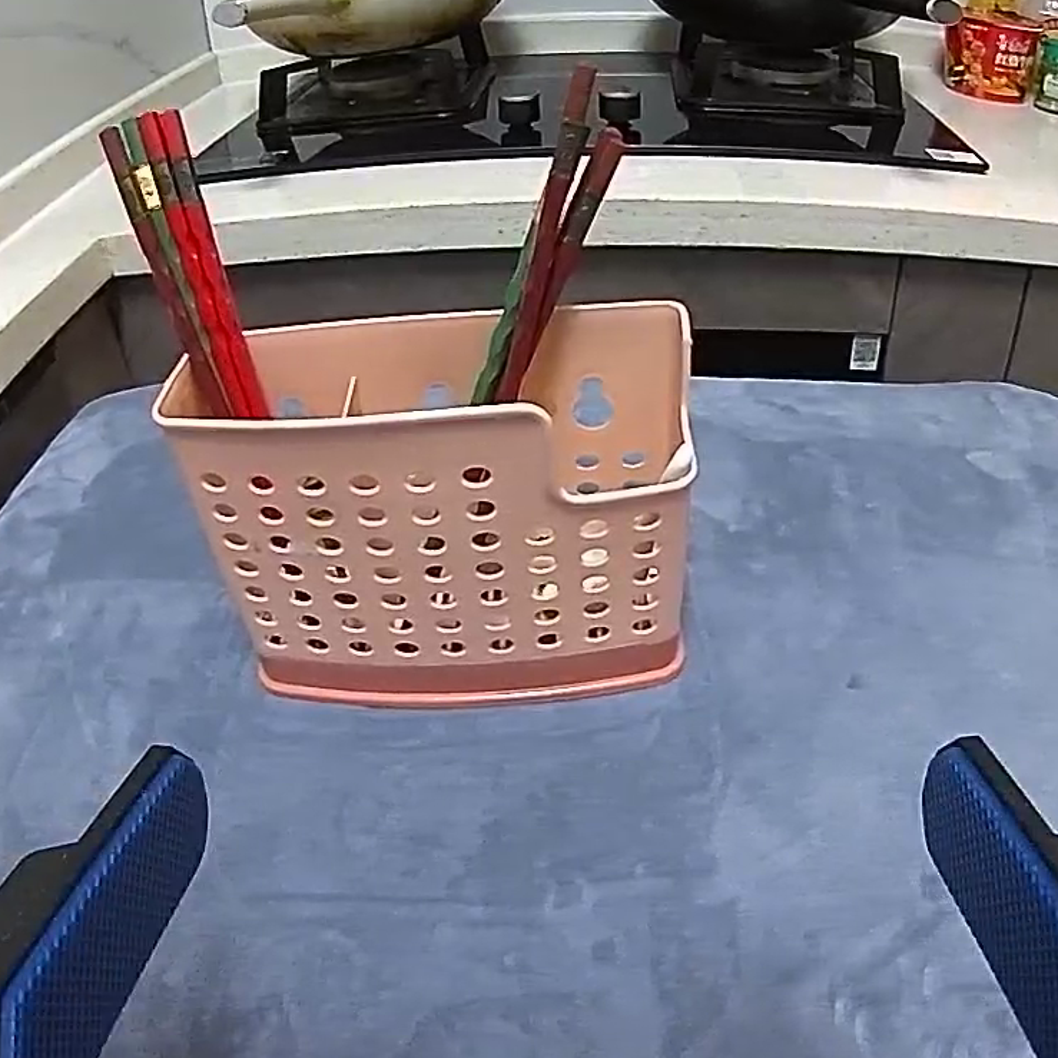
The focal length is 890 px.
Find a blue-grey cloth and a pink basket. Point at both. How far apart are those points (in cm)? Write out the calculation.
Blue-grey cloth: pixel (540, 1054), depth: about 25.3 cm
Pink basket: pixel (404, 544), depth: about 30.8 cm
Gap across the image: about 17.4 cm
Depth gap = 30.8 - 25.3 = 5.5 cm
Total distance = sqrt(gap across the image^2 + depth gap^2) = sqrt(17.4^2 + 5.5^2) = 18.2 cm
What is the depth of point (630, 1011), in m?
0.263
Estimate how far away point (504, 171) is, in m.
0.700
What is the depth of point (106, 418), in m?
0.541
